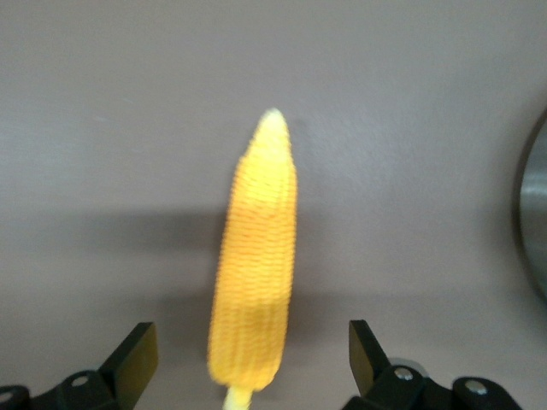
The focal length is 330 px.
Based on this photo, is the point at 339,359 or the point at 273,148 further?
the point at 339,359

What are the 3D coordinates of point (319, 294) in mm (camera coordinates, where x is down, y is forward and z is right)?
(63, 238, 31)

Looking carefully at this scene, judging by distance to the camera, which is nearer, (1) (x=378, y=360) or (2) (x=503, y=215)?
(1) (x=378, y=360)

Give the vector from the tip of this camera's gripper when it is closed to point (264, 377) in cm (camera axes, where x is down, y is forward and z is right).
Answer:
(4.8, 4.2, 0.4)

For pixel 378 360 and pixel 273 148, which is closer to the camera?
pixel 378 360

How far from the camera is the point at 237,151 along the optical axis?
9.16 inches

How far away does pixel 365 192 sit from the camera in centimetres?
23.4

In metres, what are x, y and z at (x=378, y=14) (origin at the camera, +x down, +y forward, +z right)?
(-0.133, 0.227, 0.071)

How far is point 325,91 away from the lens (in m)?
0.230

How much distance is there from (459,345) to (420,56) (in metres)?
0.209

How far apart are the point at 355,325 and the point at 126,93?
0.211 metres

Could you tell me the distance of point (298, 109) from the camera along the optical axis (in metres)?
0.231

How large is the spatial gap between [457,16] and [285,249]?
0.654ft

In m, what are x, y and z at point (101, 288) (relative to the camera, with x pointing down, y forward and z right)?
(0.060, 0.239, -0.127)

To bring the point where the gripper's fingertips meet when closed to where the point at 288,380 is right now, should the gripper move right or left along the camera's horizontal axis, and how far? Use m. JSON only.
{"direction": "right", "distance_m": 0.020}

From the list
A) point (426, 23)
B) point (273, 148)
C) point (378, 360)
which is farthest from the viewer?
point (426, 23)

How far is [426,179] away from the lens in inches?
9.17

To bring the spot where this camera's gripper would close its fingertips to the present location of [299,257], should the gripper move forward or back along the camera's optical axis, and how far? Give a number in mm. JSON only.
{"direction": "forward", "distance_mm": 73}

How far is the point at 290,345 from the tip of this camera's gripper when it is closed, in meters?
0.090

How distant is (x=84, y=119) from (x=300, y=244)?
17.7 cm

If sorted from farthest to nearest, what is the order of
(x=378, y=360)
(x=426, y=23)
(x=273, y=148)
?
(x=426, y=23)
(x=273, y=148)
(x=378, y=360)

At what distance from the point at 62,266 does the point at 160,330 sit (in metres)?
0.085

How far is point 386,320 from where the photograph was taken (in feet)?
0.784

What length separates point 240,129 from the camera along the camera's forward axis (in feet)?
0.761

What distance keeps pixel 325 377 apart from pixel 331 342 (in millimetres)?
28

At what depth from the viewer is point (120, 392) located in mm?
114

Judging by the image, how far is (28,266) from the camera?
0.783 feet
